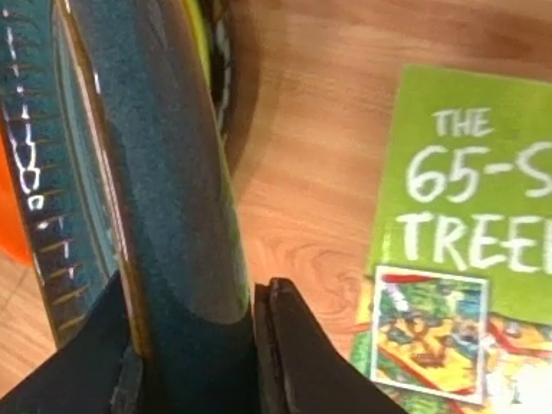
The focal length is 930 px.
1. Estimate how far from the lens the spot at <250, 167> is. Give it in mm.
366
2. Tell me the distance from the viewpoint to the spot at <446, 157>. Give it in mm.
290
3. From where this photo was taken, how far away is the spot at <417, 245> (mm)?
297
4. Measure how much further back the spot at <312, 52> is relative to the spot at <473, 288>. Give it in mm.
61
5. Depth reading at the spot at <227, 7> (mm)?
360
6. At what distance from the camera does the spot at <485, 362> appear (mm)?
285
